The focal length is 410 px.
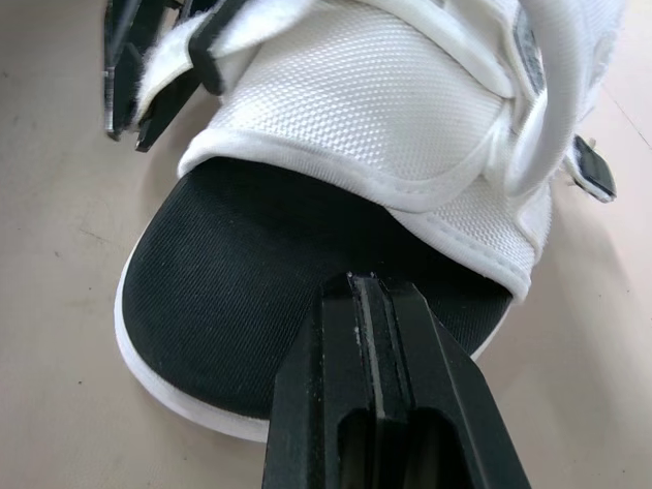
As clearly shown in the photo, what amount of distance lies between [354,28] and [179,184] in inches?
2.31

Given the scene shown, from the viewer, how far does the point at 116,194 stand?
0.147m

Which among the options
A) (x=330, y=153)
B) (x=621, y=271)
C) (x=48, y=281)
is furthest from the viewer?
(x=621, y=271)

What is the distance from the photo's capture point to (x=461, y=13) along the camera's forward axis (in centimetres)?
9.2

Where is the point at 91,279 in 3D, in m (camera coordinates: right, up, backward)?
(-0.073, -0.011, -0.125)

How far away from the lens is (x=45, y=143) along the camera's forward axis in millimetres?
155

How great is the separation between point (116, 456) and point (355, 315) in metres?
0.077

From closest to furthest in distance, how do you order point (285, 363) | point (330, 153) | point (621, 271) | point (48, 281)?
point (285, 363) < point (330, 153) < point (48, 281) < point (621, 271)

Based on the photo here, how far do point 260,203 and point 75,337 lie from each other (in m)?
0.066

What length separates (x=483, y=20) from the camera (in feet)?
0.302

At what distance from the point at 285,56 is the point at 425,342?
0.070 metres

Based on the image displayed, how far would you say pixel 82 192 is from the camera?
14.4 cm

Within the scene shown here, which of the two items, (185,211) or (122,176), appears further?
(122,176)

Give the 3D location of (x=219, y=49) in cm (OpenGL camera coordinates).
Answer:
(-2.4, 4.4, -9.0)

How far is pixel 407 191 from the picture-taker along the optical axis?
9.3cm

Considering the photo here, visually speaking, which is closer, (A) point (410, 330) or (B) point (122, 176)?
(A) point (410, 330)

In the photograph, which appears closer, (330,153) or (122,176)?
(330,153)

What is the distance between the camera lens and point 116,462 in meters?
0.099

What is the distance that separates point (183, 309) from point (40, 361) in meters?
0.051

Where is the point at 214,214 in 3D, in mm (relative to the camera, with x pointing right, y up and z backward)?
(-28, 8, -102)

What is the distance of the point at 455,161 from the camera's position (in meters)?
0.096

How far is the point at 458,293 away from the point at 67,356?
107 millimetres

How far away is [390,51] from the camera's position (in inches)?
3.63
